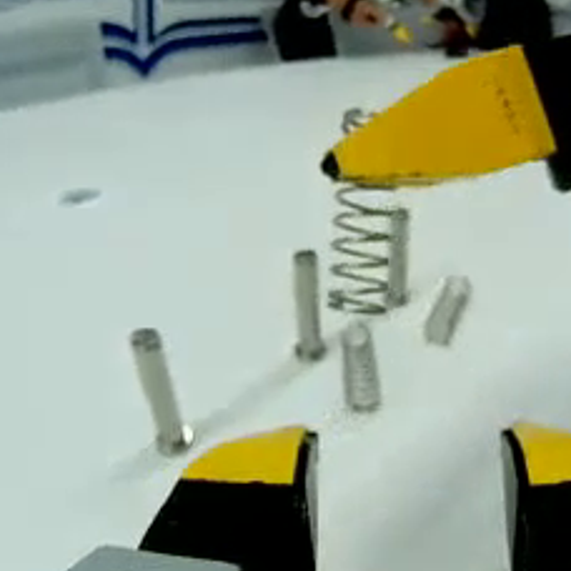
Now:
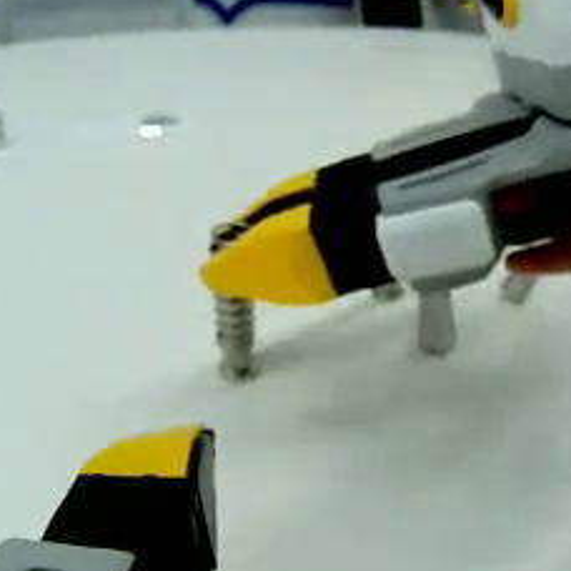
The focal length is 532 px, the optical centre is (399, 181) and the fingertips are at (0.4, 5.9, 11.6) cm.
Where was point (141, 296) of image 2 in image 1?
[82, 381]
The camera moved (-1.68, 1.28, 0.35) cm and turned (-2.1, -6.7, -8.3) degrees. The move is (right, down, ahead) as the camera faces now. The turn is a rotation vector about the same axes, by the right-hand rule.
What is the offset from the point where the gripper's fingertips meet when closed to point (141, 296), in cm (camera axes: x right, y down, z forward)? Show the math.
Same point in image 1: (82, 381)
Lens distortion: too large to triangulate
Estimated depth ≈ 23.2 cm
Right of the camera ≈ -12.5 cm
Down from the camera ≈ 5.6 cm
From the fingertips = (right, down, depth) − fingertips = (-12.5, 5.6, 23.2) − (0.4, 5.9, 11.6) = (-12.9, -0.3, 11.6) cm
Between the fingers? no
